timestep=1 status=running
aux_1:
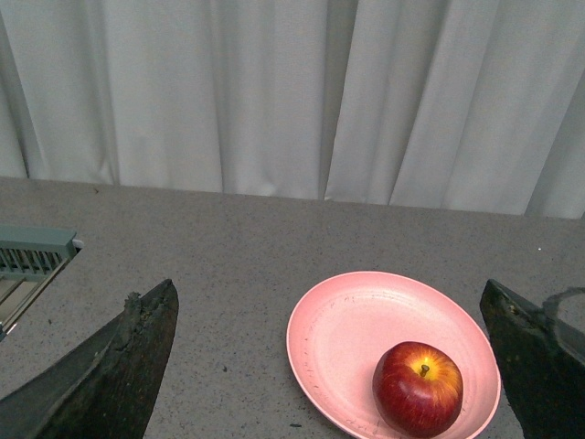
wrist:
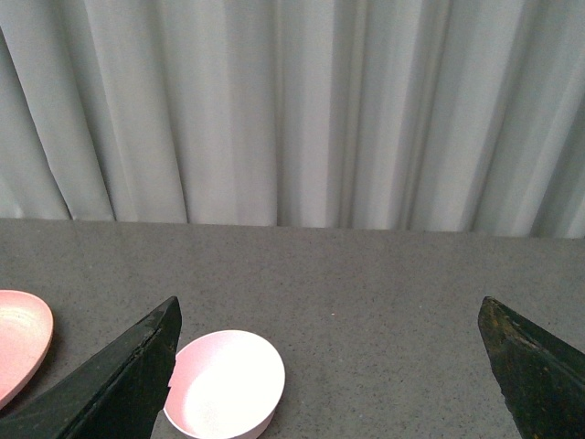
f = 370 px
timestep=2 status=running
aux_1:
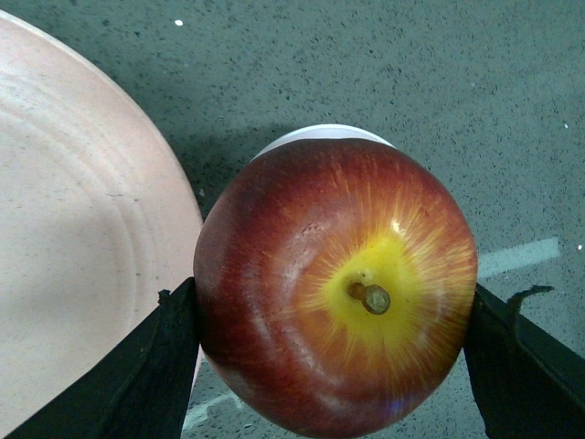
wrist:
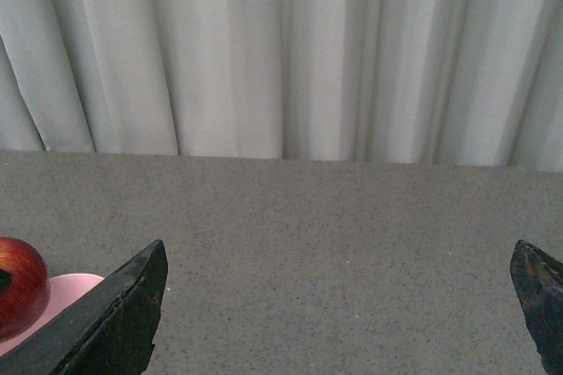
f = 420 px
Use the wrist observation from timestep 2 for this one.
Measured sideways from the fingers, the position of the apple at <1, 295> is 0.209m to the left.
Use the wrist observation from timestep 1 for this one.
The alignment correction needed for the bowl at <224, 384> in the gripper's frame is 0.086m to the left and 0.293m down.
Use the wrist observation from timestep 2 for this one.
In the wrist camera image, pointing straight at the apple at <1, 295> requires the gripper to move down.
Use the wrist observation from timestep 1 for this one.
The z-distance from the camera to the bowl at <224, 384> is 0.410m.
